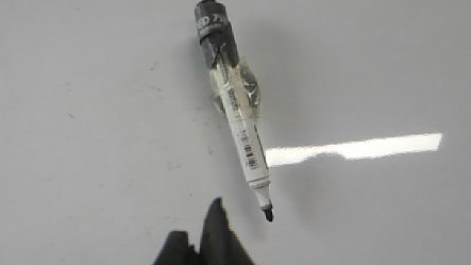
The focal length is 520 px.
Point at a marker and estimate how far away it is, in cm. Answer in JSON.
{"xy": [232, 79], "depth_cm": 30.9}
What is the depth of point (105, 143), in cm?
33.7
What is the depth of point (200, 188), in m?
0.331
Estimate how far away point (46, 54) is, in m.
0.343
